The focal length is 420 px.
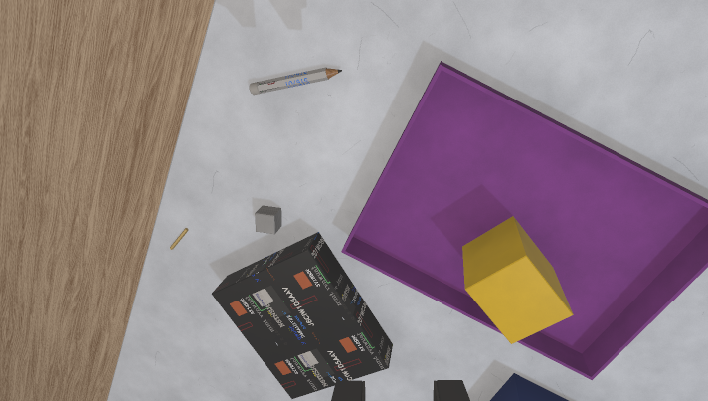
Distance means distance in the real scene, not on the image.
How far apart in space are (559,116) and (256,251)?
335 mm

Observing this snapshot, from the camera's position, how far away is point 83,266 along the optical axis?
181.3cm

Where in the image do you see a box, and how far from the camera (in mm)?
(305, 317), 443 mm

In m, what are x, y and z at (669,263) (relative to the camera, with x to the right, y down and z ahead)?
(0.291, 0.058, 0.373)

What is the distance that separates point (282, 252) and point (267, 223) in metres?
0.040

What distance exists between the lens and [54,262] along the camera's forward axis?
1840mm

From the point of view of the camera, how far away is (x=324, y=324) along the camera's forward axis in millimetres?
441

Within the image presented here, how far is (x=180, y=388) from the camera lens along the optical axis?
587 mm

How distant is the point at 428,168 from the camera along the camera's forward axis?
0.386m

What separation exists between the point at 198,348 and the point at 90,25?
130.4cm

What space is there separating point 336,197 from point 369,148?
6.3 centimetres

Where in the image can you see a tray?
(557, 199)

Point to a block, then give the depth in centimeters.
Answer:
(513,282), 33.2 centimeters

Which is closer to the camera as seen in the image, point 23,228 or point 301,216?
point 301,216

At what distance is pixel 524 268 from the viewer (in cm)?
32.5

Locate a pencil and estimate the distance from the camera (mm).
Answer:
(292, 80), 373 mm

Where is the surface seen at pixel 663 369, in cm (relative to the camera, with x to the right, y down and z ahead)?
(31.9, 17.4, 42.0)

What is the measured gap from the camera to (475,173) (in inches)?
14.90

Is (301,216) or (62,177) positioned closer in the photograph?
(301,216)

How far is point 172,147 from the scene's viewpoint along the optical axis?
1.493 meters
